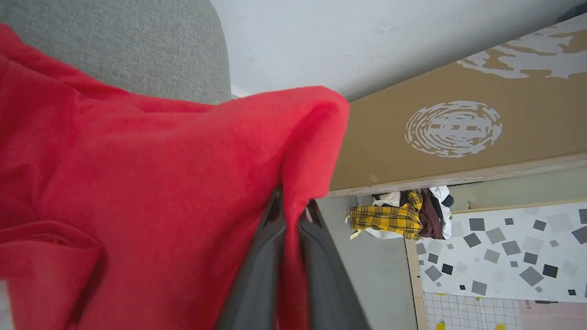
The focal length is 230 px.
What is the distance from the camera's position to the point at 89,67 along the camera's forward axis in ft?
0.491

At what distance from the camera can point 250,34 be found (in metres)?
0.447

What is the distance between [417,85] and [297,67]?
298 mm

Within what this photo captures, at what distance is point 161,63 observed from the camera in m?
0.194

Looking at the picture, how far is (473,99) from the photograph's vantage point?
1.512 feet

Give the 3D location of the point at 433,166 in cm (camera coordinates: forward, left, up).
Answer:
(48.8, -30.6, -0.5)

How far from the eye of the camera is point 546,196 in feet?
4.056

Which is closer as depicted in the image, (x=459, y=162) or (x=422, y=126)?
(x=459, y=162)

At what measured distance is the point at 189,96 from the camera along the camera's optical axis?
0.210 meters

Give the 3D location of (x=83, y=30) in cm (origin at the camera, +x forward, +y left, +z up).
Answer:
(15.2, 14.7, 9.5)

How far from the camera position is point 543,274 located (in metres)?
1.218

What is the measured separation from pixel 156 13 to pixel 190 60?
0.048 meters

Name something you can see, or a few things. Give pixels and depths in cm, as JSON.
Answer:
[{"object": "brown board", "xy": [458, 115], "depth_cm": 46.5}]

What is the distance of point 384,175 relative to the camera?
1.877ft

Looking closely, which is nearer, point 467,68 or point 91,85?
point 91,85

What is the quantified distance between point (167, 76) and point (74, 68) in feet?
0.217

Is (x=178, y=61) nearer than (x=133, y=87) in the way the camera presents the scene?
No

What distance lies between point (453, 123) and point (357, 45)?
0.870 ft
